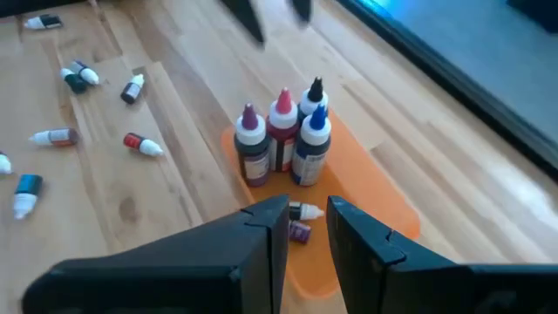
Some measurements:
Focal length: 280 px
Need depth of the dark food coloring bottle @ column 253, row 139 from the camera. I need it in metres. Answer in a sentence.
The z-distance from the camera to the dark food coloring bottle @ column 253, row 139 is 0.258 metres.
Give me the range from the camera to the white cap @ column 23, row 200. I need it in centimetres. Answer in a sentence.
In this image, the depth of the white cap @ column 23, row 200 is roughly 29.5 centimetres.
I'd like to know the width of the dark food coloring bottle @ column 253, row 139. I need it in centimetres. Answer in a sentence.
A gripper closing on the dark food coloring bottle @ column 253, row 139 needs an opening of about 3.2 centimetres.
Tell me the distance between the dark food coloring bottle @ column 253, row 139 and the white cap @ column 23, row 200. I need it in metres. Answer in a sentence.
The Euclidean distance from the dark food coloring bottle @ column 253, row 139 to the white cap @ column 23, row 200 measures 0.256 metres.
